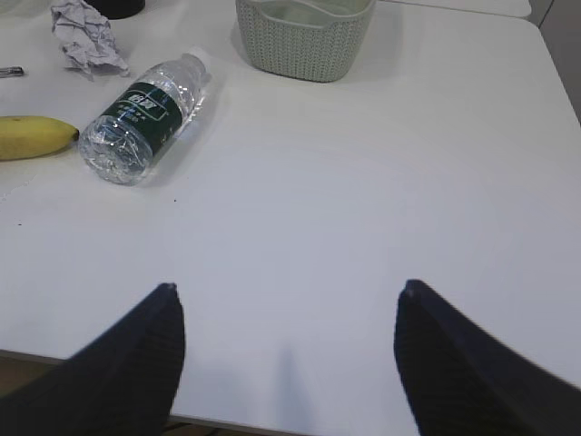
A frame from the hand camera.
distance camera to the spot at (286,214) = 40.8 centimeters
distance from the spot at (288,302) to the spot at (132,98) = 23.0 centimeters
the spot at (32,182) vs the spot at (288,302) closest = the spot at (288,302)
the spot at (241,174) or the spot at (211,341) farther away = the spot at (241,174)
